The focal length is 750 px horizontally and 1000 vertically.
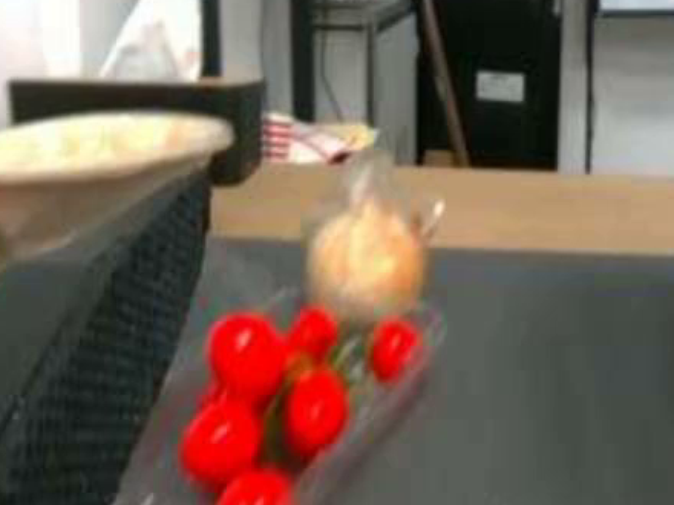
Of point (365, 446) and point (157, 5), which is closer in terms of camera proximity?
point (365, 446)

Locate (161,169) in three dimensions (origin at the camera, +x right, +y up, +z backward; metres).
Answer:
(-0.122, 0.046, -0.555)

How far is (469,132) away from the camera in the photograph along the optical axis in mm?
2750

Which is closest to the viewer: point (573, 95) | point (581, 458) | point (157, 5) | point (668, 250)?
point (581, 458)

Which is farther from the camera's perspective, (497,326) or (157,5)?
(157,5)

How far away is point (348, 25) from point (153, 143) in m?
1.249

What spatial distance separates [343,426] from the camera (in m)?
0.355

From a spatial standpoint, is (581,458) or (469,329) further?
(469,329)

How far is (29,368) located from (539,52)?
267.8 centimetres

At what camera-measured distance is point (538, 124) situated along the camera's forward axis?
8.758ft

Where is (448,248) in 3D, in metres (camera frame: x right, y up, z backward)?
(0.090, 0.002, -0.586)

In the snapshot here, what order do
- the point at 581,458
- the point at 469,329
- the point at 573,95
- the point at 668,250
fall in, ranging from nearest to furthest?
the point at 581,458 < the point at 469,329 < the point at 668,250 < the point at 573,95

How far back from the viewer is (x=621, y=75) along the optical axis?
2559mm

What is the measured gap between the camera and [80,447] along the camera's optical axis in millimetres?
92

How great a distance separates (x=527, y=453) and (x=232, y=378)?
0.140 metres

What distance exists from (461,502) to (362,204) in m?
0.193

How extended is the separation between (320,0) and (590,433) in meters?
1.620

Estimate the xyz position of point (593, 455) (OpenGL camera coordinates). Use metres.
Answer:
(0.122, -0.073, -0.346)

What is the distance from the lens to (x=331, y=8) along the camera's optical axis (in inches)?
73.10

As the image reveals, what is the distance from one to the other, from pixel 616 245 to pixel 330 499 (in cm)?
34.7

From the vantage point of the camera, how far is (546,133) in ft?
8.762

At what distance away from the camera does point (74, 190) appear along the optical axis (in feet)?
1.723

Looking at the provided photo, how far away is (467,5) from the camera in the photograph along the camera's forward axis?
262.5cm
